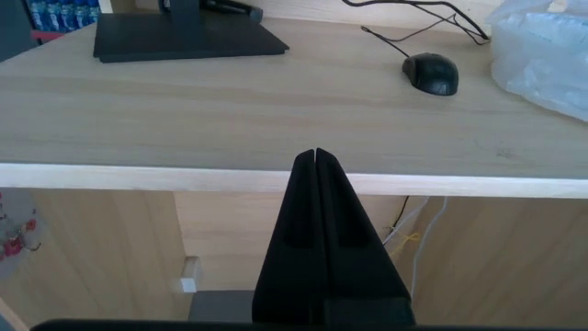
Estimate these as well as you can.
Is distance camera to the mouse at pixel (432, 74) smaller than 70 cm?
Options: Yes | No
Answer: Yes
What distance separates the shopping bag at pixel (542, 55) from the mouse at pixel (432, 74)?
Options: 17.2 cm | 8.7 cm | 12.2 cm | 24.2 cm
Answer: 12.2 cm
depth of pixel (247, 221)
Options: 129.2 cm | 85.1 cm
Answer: 85.1 cm
